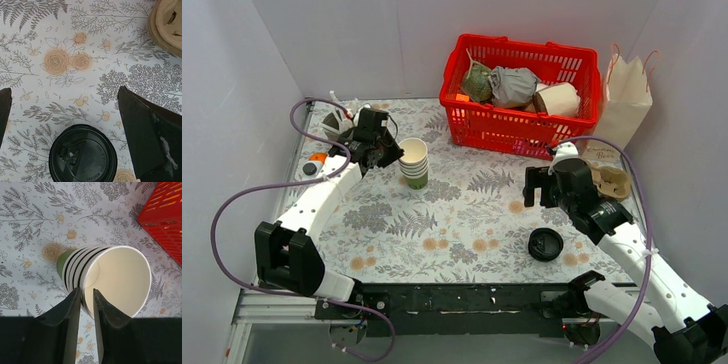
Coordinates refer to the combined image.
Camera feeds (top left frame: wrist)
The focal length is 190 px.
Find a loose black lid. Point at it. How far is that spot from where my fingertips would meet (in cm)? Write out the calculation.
Where the fingertips would meet: at (64, 92), depth ≈ 14.9 cm
Loose black lid: at (83, 154), depth ≈ 27.7 cm
Forward = object depth - fingertip depth = 27.7 - 14.9 = 12.8 cm
Right of the fingertips ≈ 2.6 cm
Down from the fingertips ≈ 10.7 cm
Straight-line distance = √(forward² + right² + down²) = √(12.8² + 2.6² + 10.7²) = 16.9 cm
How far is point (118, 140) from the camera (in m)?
0.303
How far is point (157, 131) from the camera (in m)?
0.085
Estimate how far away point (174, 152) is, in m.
0.072
